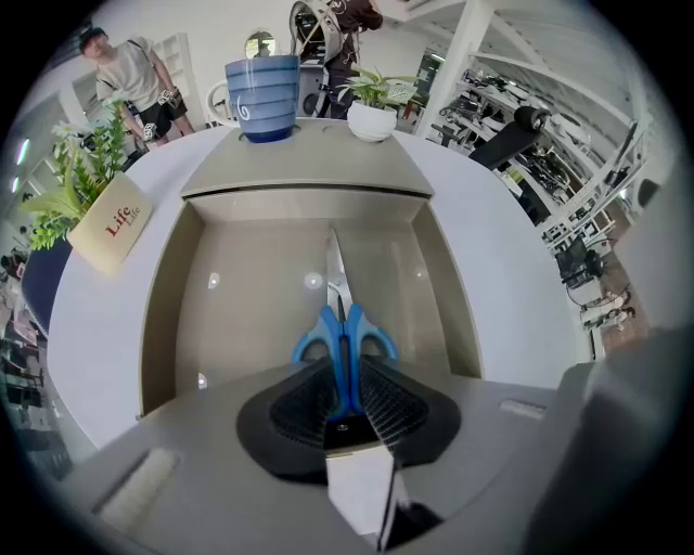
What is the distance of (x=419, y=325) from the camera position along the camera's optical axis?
0.126m

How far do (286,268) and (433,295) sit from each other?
0.431 feet

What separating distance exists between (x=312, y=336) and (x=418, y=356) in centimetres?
9.2

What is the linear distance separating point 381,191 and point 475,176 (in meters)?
0.409

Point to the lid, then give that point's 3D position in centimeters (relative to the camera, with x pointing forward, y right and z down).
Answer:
(305, 164), at (12.6, -3.7, -10.0)

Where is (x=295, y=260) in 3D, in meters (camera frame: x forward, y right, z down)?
(0.134, -0.043, -0.013)

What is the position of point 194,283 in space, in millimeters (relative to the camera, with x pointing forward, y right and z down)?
(109, -129, 6)

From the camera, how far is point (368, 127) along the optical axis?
0.487 ft

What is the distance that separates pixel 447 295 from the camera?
125 mm

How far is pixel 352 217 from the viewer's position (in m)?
0.158

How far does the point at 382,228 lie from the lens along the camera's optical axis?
161mm

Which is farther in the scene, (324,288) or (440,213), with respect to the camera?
(440,213)

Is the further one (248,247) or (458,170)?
(458,170)

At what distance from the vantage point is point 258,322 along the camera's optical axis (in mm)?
109

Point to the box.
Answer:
(175, 309)

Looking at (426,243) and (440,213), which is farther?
(440,213)

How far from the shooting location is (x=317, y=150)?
0.460 feet

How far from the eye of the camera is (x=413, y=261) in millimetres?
150

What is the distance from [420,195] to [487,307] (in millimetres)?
144
